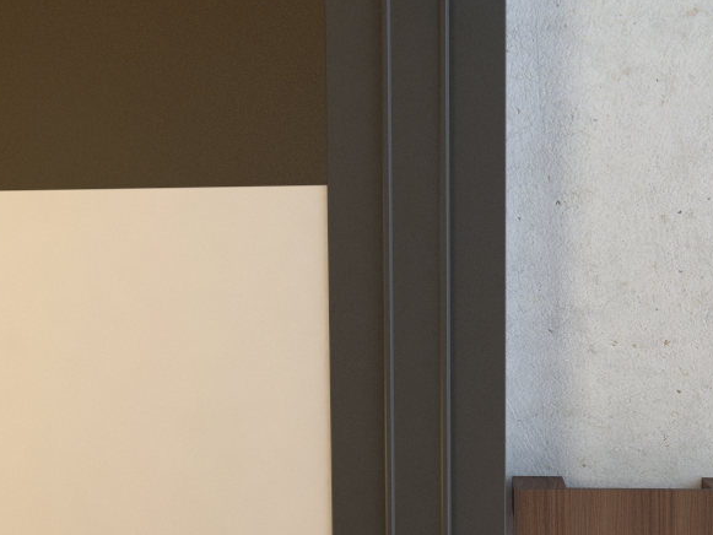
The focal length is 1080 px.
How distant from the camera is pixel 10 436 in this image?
1.57m

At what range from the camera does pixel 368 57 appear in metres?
1.50

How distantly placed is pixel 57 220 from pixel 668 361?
2.99 ft

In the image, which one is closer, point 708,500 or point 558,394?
point 708,500

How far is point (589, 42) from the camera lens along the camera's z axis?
1.60 metres

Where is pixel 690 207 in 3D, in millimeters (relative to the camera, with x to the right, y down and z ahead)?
(488, -86, 1589)

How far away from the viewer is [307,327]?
4.98 ft

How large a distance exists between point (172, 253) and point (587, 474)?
0.69 meters

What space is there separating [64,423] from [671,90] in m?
1.00

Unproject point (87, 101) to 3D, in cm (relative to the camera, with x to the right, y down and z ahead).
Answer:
(-38, -23, 155)

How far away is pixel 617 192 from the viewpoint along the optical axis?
160 centimetres

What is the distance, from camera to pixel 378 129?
150cm

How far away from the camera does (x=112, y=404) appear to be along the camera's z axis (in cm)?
155

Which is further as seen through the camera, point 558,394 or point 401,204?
point 558,394

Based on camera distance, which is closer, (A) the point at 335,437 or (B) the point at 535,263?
(A) the point at 335,437

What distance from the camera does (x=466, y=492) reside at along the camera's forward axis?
1488 mm

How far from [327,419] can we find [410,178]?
354mm

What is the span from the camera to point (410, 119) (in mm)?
1485

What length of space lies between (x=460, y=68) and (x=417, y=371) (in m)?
0.41

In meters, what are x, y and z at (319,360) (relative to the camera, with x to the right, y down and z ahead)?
(-0.05, 0.13, 1.52)

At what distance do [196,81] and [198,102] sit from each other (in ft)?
0.09
